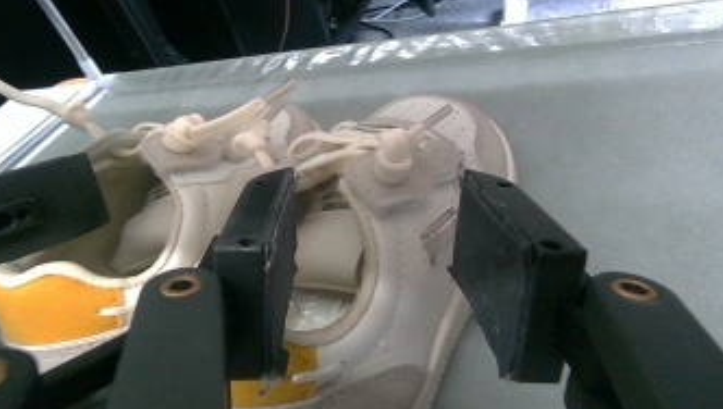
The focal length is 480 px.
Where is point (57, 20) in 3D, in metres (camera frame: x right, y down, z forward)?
(-0.247, -0.150, 0.362)

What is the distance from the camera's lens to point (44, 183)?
119 mm

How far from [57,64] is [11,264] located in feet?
4.066

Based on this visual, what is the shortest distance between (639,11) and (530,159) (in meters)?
0.114

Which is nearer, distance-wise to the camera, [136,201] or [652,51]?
[136,201]

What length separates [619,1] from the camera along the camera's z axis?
4.565 ft

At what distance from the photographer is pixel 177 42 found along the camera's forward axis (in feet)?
4.616

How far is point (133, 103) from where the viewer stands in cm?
35.0

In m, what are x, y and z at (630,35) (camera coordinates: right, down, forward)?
(0.130, -0.082, 0.235)

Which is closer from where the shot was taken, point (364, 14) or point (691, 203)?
point (691, 203)

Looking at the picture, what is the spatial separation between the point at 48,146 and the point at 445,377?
0.336 metres

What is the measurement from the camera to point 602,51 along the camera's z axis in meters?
0.233

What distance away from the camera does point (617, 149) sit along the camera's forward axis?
0.616ft

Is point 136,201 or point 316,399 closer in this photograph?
point 316,399

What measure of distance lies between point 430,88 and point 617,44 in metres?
0.091

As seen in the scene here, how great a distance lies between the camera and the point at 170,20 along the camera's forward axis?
1.366 m

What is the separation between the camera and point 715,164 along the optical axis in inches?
6.72

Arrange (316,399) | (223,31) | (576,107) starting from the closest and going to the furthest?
(316,399) < (576,107) < (223,31)

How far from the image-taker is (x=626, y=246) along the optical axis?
0.516ft

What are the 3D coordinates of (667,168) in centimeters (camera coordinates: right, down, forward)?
(10.9, -1.3, 17.5)

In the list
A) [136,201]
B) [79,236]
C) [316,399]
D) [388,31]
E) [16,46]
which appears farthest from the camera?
[388,31]

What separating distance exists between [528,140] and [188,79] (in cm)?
25.9

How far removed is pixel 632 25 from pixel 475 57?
2.94 inches
